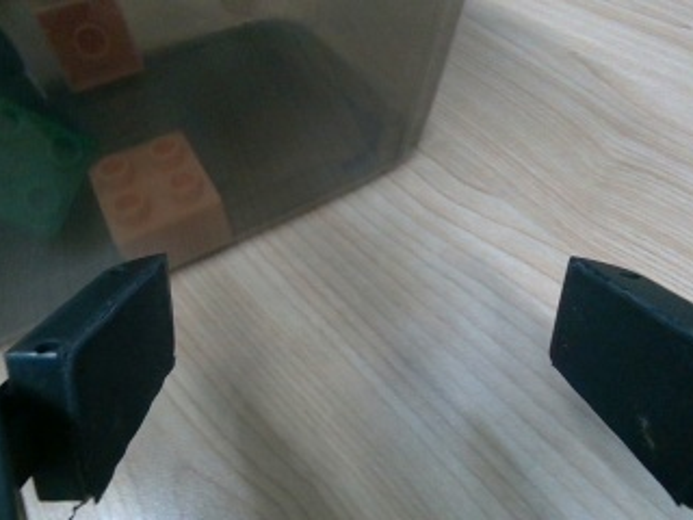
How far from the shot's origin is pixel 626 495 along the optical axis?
0.11 metres

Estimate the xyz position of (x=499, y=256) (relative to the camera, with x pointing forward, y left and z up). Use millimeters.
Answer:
(151, -48, 1)

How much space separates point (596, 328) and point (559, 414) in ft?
0.15

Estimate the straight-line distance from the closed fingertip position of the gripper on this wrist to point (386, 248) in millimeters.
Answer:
42

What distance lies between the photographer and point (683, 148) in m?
0.18

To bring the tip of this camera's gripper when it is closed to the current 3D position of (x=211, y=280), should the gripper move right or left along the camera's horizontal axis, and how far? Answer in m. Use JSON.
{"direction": "left", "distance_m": 0.043}

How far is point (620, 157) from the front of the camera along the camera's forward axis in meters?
0.18

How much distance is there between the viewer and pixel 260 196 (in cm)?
14.6

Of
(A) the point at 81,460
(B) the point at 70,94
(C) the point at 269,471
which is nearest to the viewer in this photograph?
(A) the point at 81,460

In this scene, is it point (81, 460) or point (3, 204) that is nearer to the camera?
point (81, 460)

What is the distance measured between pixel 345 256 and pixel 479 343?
0.05m

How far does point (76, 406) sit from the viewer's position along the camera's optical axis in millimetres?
60

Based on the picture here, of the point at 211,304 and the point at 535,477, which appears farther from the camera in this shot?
the point at 211,304

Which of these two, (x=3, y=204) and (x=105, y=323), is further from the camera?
(x=3, y=204)

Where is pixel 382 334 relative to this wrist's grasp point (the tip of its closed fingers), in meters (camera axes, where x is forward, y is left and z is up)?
(0.021, -0.009, -0.015)

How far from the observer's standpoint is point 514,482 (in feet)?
0.37

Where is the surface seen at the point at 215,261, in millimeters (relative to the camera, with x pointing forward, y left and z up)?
(146, 41, 0)

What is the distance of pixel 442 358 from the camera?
0.428ft

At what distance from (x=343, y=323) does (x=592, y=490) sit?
0.07m

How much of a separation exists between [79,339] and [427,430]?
0.286 ft

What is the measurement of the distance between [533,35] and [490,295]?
15.0 cm

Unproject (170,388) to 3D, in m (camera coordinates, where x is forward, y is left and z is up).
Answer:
(0.122, 0.047, -0.034)

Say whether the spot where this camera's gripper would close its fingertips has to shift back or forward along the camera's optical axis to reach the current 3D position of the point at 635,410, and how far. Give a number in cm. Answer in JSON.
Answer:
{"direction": "back", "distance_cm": 3.5}

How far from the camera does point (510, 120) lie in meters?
0.19

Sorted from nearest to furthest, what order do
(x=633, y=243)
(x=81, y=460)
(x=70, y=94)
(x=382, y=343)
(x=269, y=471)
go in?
1. (x=81, y=460)
2. (x=70, y=94)
3. (x=269, y=471)
4. (x=382, y=343)
5. (x=633, y=243)

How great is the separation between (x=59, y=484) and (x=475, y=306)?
0.365ft

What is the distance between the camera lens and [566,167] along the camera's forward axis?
0.576 feet
